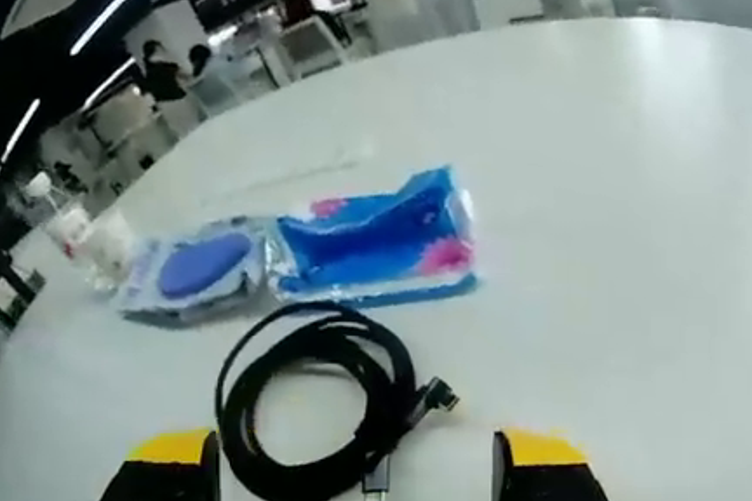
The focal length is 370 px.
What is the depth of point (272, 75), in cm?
328.3
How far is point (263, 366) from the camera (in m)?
0.204
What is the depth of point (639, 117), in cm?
24.8
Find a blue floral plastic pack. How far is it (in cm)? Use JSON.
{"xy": [380, 249], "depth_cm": 24.4}
